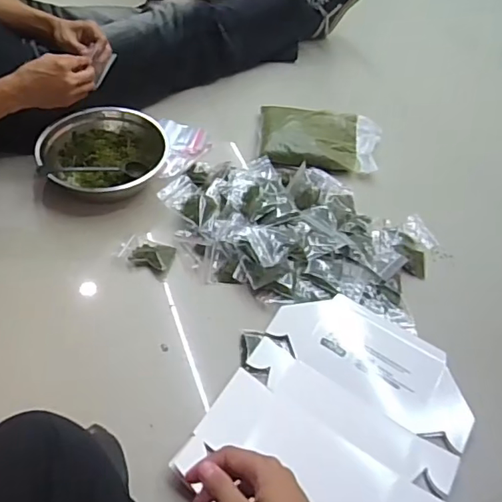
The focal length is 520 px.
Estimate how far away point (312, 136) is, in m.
1.058
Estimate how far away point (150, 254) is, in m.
0.838
